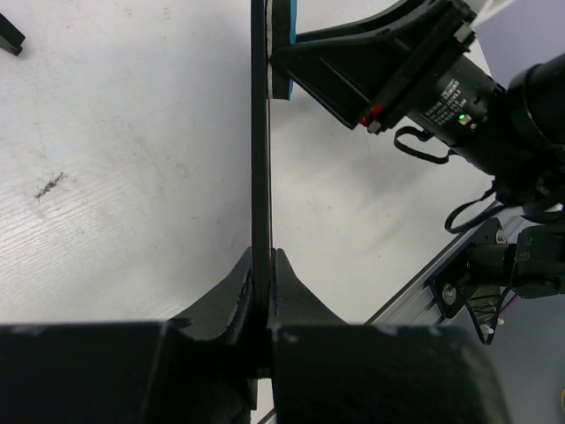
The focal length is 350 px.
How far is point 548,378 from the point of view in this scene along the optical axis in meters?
0.61

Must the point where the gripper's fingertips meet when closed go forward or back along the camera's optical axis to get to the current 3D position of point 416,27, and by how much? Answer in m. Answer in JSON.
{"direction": "forward", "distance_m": 0.062}

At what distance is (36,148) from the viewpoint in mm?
276

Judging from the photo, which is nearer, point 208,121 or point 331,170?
point 208,121

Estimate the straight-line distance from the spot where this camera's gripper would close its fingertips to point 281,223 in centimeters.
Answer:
22.9

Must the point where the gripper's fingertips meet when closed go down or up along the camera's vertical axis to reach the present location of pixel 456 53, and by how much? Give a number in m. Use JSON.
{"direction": "up", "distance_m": 0.117}

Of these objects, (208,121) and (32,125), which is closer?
(32,125)

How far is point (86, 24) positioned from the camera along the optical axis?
0.993 feet

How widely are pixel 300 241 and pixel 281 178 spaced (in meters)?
0.07

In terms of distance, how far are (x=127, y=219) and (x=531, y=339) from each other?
2.197ft

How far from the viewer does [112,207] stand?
0.30 metres

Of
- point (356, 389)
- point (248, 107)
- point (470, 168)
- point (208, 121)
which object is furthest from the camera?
point (470, 168)

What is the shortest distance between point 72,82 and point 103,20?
0.220ft

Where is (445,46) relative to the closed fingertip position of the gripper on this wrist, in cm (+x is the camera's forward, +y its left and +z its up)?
(6.2, -10.7, 12.2)

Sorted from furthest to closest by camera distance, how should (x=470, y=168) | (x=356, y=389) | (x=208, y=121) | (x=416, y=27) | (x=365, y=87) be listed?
(x=470, y=168)
(x=208, y=121)
(x=365, y=87)
(x=416, y=27)
(x=356, y=389)

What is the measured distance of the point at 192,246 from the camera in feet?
1.08

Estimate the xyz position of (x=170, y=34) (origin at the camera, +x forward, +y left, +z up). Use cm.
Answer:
(33.9, 10.8, 17.8)

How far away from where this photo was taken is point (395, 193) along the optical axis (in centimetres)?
46.9

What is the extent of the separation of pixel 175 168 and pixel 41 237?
123 mm

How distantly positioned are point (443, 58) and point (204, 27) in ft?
0.82

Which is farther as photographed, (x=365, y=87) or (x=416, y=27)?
(x=365, y=87)

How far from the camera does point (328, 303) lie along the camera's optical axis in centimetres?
39.8

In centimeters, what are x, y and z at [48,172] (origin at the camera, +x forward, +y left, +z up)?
(27.8, 18.8, 3.5)

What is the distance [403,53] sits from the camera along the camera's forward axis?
0.720 feet

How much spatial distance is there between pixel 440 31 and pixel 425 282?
35.8 cm

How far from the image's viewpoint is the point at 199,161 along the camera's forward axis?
0.34 metres

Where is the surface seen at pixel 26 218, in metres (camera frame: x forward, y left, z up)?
(0.268, 0.199, -0.002)
